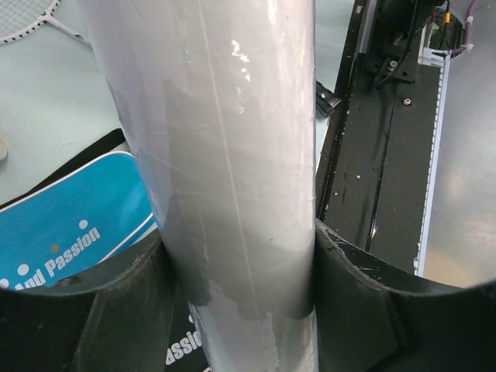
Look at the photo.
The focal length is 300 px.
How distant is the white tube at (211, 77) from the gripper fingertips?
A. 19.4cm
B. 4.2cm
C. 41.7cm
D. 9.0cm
D
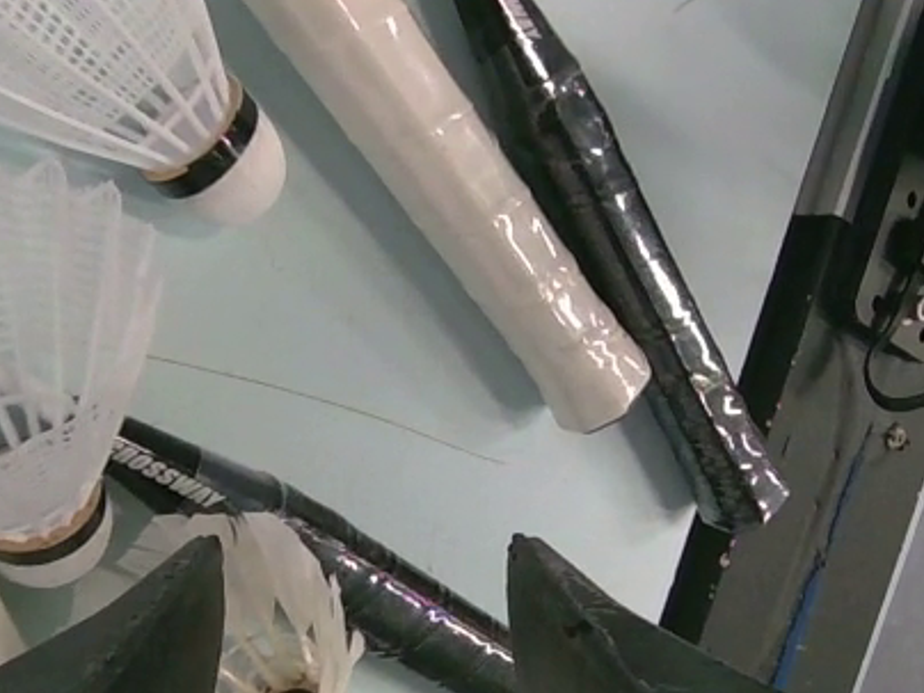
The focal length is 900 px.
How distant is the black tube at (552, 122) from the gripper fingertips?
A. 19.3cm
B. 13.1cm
B
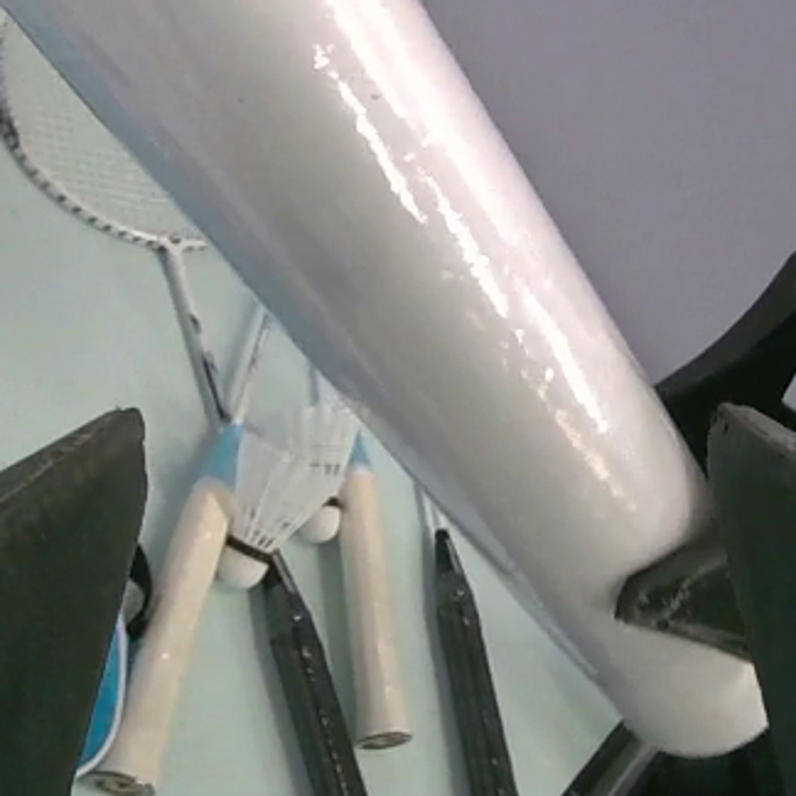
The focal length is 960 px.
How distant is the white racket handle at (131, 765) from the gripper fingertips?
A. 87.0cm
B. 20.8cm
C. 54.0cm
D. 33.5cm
D
